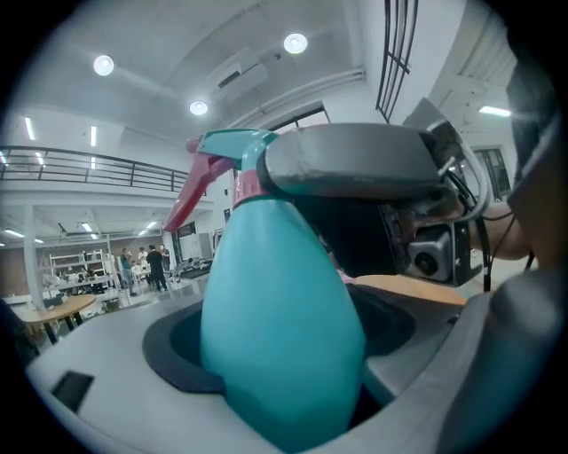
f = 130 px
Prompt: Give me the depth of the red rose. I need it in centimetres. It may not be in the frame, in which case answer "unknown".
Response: unknown

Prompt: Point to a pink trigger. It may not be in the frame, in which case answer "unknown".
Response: (192, 195)

